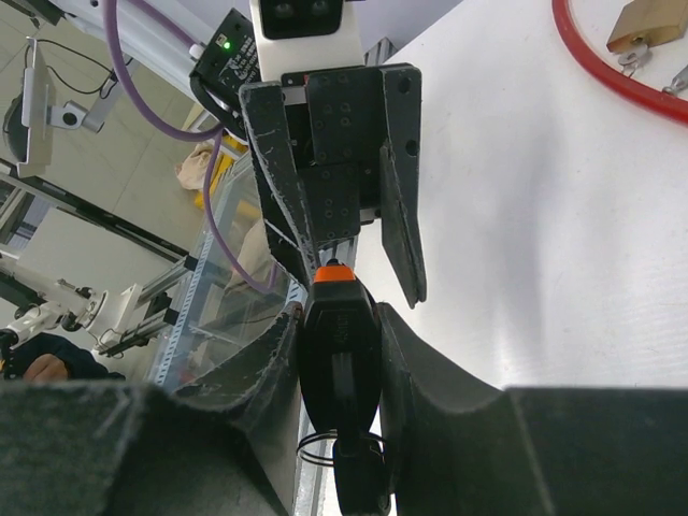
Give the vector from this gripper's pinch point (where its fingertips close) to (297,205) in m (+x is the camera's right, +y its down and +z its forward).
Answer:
(-0.023, -0.045, 0.060)

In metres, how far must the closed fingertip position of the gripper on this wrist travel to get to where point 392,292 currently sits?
0.26

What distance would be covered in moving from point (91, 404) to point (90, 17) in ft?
1.49

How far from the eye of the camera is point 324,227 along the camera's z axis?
0.854 ft

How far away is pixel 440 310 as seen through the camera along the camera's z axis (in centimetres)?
34.9

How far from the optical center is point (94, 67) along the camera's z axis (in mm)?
2372

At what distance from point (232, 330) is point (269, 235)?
0.45m

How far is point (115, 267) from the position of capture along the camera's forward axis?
2.46 meters

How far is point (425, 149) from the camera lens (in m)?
0.47

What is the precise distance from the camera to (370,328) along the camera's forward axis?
4.63 inches

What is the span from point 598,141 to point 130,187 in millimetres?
2776

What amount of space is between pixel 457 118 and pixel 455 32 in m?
0.17

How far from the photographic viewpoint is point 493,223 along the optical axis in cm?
34.9

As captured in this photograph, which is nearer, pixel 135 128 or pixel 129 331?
pixel 129 331

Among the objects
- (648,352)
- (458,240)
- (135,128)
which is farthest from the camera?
(135,128)

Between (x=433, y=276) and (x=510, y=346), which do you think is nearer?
(x=510, y=346)

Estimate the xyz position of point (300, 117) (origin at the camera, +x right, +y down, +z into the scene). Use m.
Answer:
(-0.025, -0.080, 0.233)

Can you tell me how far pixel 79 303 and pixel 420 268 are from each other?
1.02m

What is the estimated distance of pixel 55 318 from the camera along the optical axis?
947 mm

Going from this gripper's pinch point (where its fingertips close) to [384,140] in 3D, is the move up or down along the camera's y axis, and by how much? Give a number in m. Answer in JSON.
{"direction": "up", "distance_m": 0.085}

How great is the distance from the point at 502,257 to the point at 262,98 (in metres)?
0.22

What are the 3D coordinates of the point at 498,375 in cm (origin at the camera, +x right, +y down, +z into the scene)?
(10.5, 7.9, 28.6)

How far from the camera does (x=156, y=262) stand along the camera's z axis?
102.98 inches

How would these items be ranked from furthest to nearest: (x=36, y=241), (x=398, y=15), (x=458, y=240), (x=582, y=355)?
1. (x=36, y=241)
2. (x=398, y=15)
3. (x=458, y=240)
4. (x=582, y=355)

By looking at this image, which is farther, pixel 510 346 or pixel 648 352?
pixel 510 346

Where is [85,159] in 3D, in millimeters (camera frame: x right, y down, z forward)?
(-1547, -602, 2465)

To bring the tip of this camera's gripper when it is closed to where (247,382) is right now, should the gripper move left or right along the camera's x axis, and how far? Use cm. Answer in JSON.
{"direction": "left", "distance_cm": 1.7}
